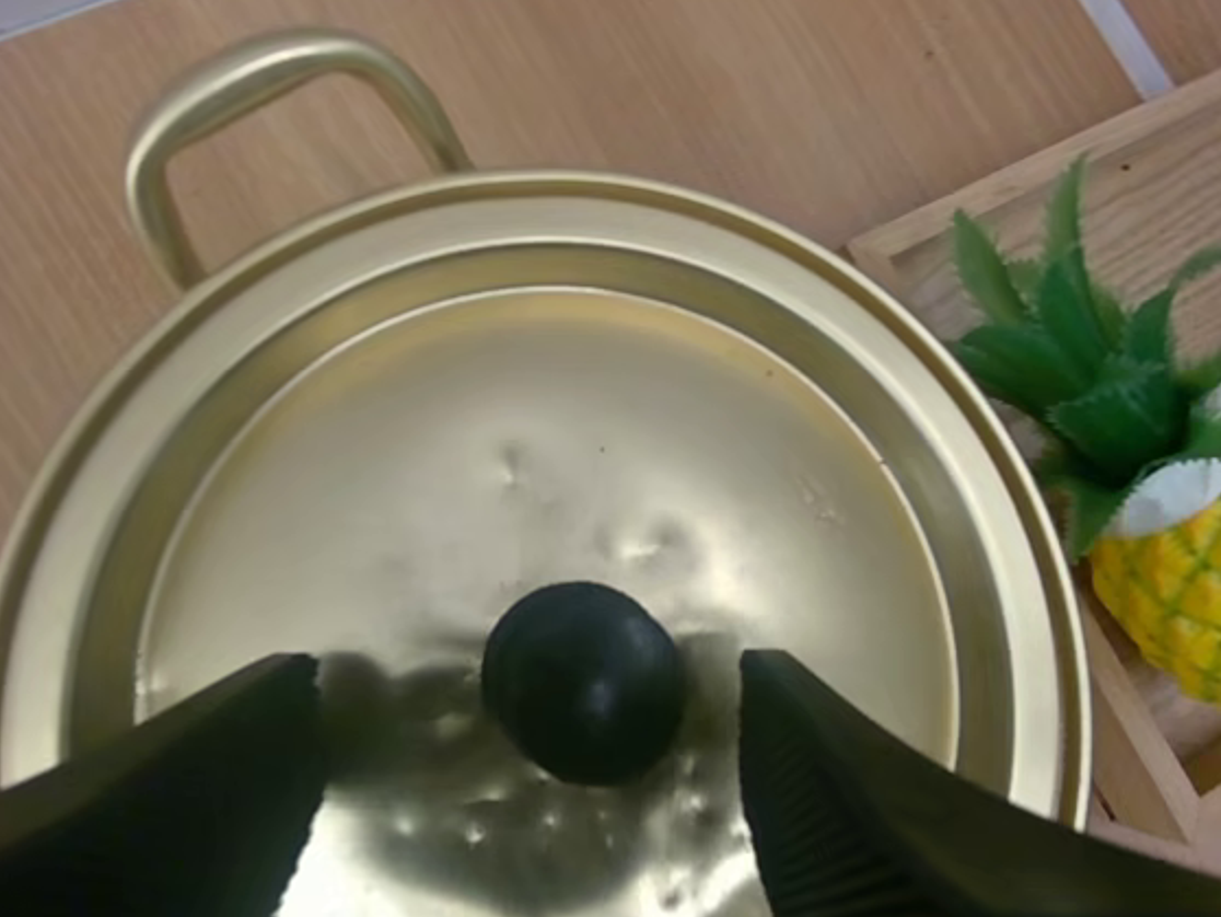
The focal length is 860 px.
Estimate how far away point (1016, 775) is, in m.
0.140
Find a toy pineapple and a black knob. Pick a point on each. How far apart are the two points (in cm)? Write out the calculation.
Toy pineapple: pixel (1184, 486), depth ≈ 16.7 cm
Black knob: pixel (583, 670), depth ≈ 11.5 cm
Gap in the image plane ≈ 12.0 cm
Depth gap = 16.7 - 11.5 = 5.2 cm
Total distance = √(gap in the image plane² + depth gap²) = √(12.0² + 5.2²) = 13.1 cm
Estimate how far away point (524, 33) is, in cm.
23.4
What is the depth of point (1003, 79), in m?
0.250
